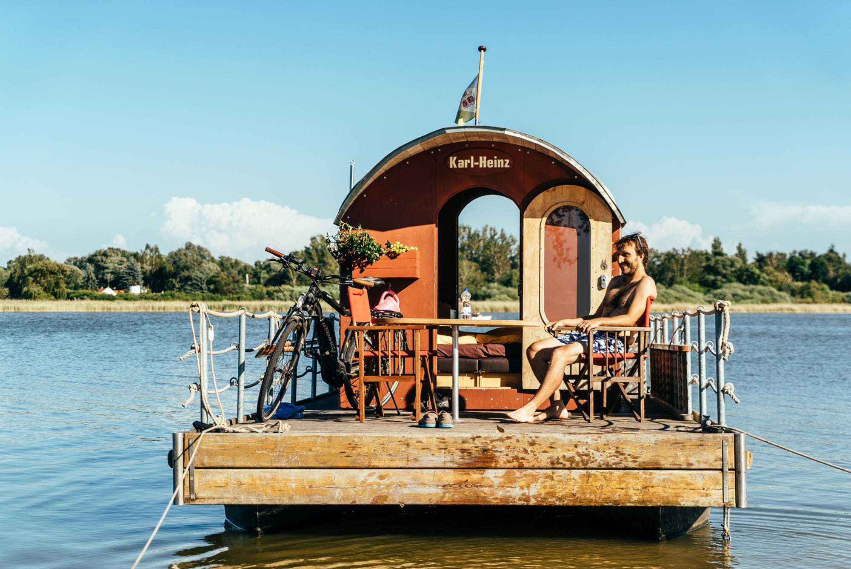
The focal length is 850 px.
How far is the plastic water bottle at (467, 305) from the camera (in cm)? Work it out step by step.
Opposite edges: (466, 288), (466, 319)
Real size ≈ 34.6 cm
Size in the image = 319 - 288 = 31 px
Depth = focal length × real size / size in the image = 850 × 34.6 / 31 = 948.7 cm
